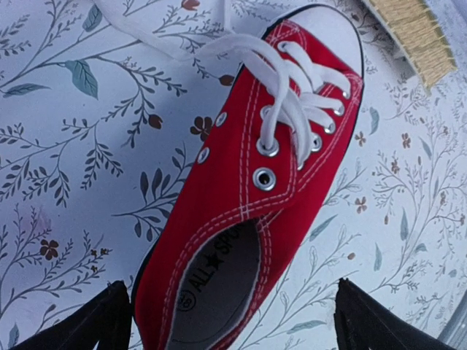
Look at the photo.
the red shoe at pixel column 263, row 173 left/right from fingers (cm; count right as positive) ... +1.3
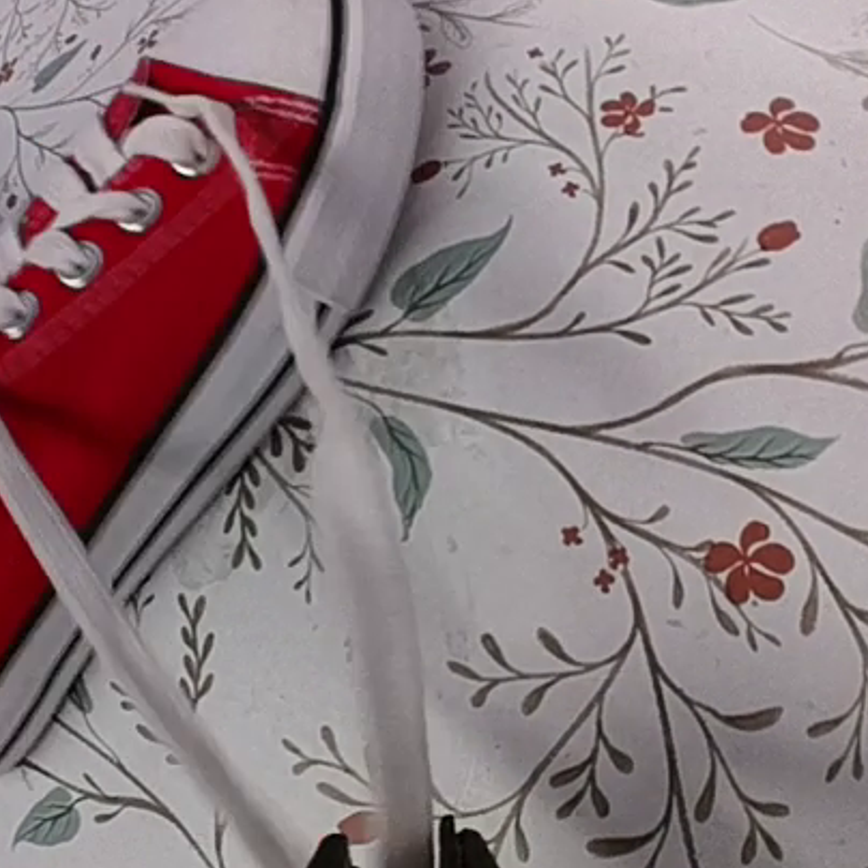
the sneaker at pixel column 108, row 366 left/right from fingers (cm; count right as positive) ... -5.6
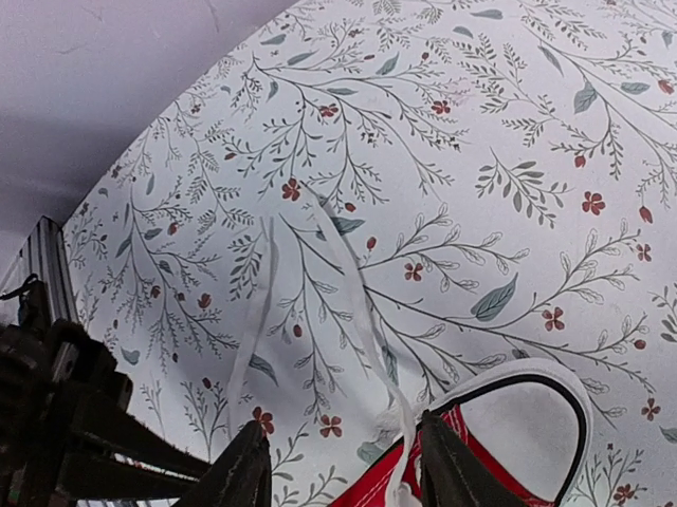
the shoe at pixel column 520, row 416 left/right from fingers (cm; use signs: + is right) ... +7.3
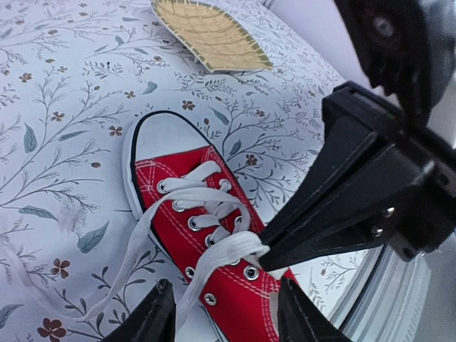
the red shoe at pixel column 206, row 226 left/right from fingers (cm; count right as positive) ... -1.2
